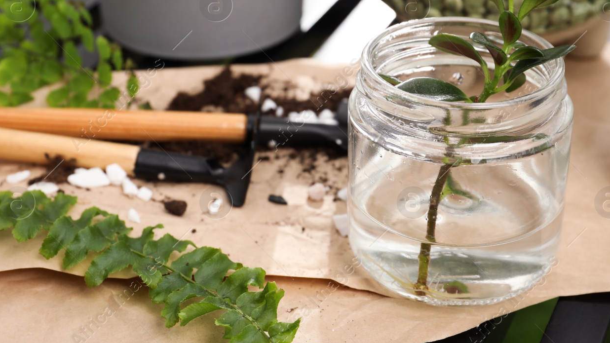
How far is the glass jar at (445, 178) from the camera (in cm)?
35.8
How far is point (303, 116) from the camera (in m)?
0.507
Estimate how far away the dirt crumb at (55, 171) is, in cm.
45.5
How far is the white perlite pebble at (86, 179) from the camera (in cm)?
44.3
